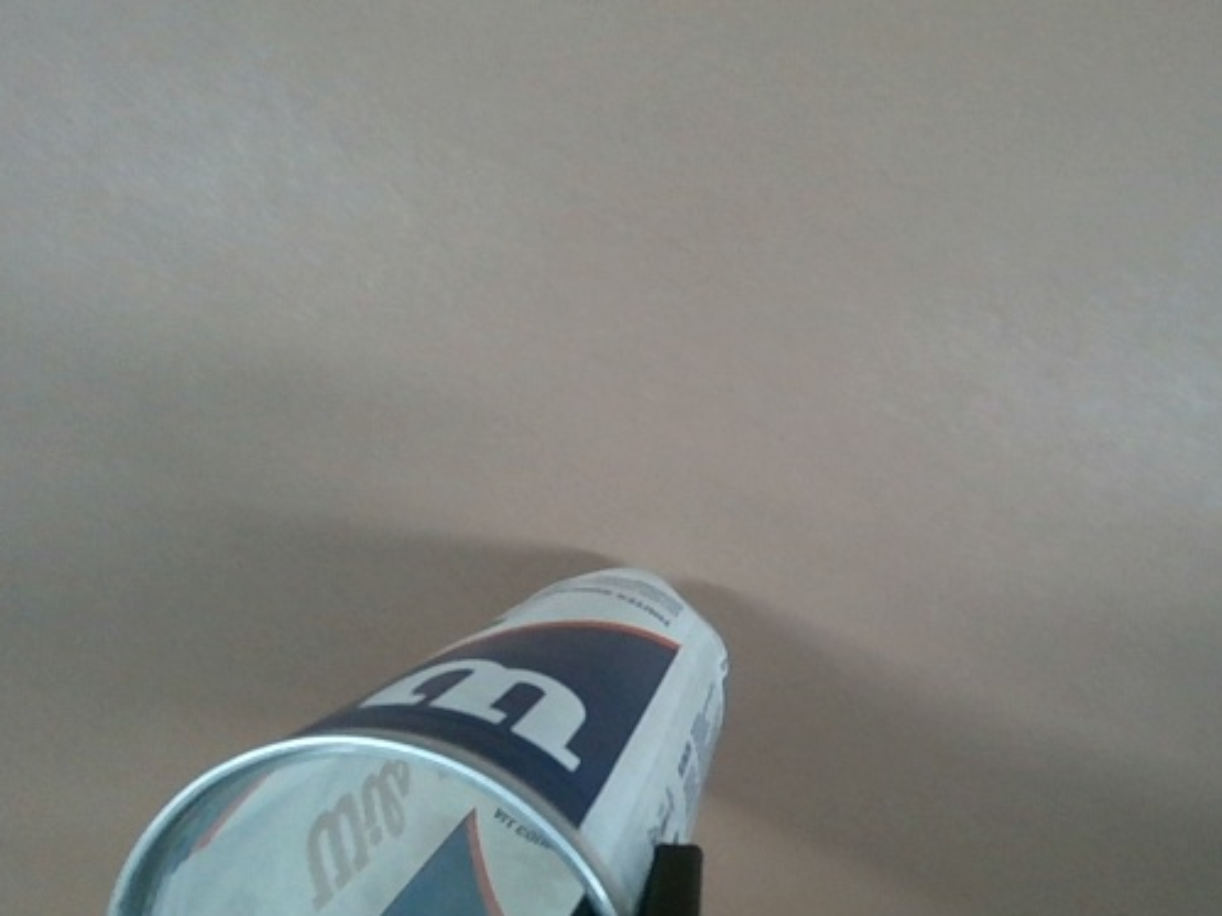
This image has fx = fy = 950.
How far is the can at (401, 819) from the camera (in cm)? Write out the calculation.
Actual size: about 6.6 cm
Edges: (196, 779), (648, 867)
Apparent size = sqrt((648 - 196)^2 + (867 - 779)^2) = 460 px
Distance from the camera = focal length * actual size / apparent size = 950 * 6.6 / 460 = 13.6 cm
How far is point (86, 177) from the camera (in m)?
0.325
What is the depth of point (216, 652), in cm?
35.5
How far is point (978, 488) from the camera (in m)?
0.340
